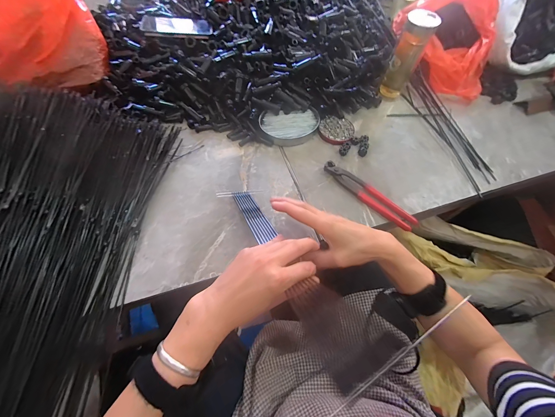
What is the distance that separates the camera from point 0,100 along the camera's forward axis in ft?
1.430

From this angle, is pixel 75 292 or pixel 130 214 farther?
pixel 130 214

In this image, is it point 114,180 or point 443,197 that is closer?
point 114,180

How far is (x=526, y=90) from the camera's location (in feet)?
2.205

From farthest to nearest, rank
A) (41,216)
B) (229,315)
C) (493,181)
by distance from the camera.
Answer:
(493,181), (41,216), (229,315)

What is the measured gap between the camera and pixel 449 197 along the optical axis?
0.502m

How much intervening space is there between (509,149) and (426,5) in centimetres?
45.9

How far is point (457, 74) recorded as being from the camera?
0.618m

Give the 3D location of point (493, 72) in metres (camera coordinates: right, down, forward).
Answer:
(0.578, -0.364, 0.669)

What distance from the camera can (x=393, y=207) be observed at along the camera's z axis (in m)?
0.475

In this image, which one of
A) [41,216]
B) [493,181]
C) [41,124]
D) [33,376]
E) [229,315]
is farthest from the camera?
[493,181]

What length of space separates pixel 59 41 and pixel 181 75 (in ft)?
0.822

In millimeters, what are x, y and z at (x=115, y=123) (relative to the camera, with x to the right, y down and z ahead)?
(-315, -165, 484)

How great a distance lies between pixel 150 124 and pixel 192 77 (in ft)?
0.479

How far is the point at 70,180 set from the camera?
0.415 m

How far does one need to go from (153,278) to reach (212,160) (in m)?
0.251

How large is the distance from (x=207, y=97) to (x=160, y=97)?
0.099 metres

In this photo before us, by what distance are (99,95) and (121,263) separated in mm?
410

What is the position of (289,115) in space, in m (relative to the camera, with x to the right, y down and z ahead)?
(0.027, -0.210, 0.567)

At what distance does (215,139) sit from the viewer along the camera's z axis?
21.57 inches

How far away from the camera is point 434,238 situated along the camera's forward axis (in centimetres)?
64.7

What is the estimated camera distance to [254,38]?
0.586 metres

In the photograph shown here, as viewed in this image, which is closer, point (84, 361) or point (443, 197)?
point (84, 361)
